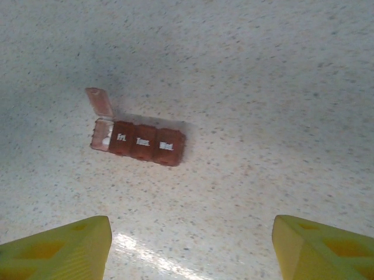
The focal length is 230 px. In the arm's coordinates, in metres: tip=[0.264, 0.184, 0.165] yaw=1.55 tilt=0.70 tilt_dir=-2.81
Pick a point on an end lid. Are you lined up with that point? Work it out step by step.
End lid: at (99, 102)
Going straight down, the gripper lands at: (232, 201)
Gap right in the picture ≈ -0.138 m
Gap up in the picture ≈ 0.110 m
Picture right, in the arm's axes = (cos(yaw), sin(yaw)) = (cos(1.55), sin(1.55)) = (0.021, 1.000)
Picture up, in the arm's axes = (-sin(yaw), cos(yaw)) = (-1.000, 0.021)
Move = gap right * picture right + gap up * picture up = -0.138 * (0.021, 1.000) + 0.110 * (-1.000, 0.021) = (-0.113, -0.136) m
Goal = tip + move = (0.264, 0.184) + (-0.113, -0.136) = (0.151, 0.048) m
Distance to move = sqrt((-0.113)^2 + (-0.136)^2) = 0.177 m
Lined up (within 0.02 m)? 0.177 >= 0.02, so no
